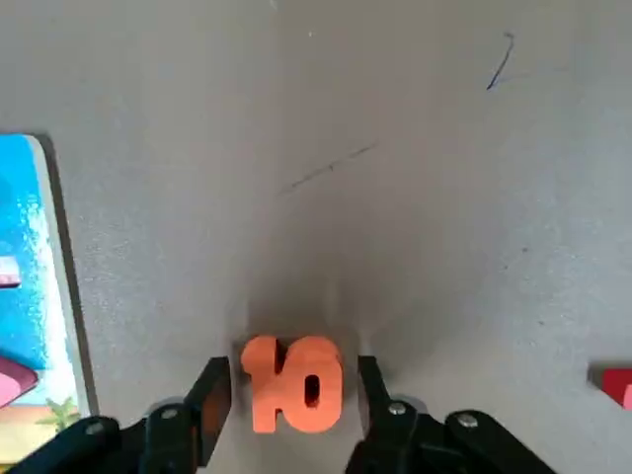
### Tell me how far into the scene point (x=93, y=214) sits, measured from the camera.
15.1 cm.

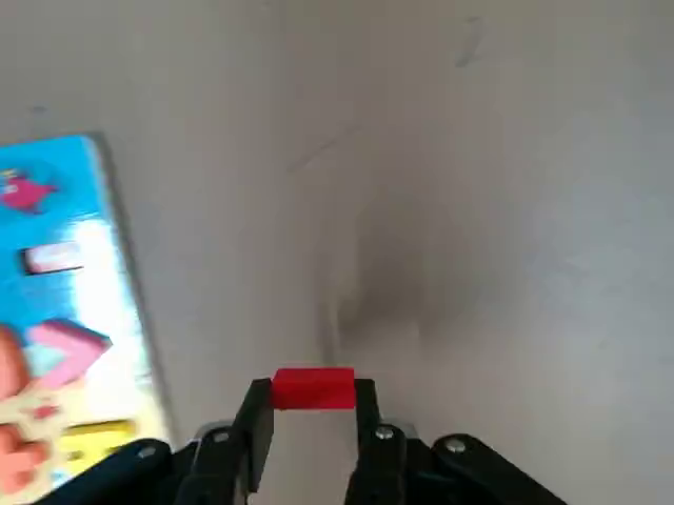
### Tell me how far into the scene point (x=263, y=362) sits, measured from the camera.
19.9 cm.

